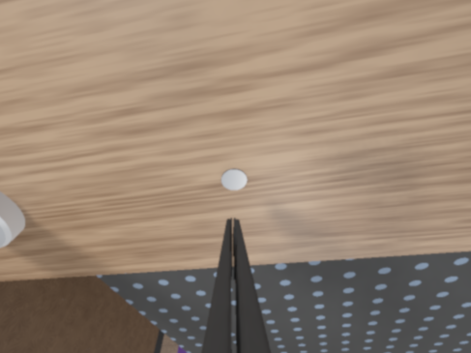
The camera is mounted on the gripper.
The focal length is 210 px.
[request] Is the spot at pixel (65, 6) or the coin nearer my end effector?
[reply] the coin
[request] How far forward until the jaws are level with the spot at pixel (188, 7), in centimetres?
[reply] 5.6cm
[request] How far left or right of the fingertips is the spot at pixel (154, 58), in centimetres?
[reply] 5.1cm to the left
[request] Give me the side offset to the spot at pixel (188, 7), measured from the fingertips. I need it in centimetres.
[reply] 2.7cm to the left
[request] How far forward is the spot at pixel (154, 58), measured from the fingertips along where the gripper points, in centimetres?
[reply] 5.6cm
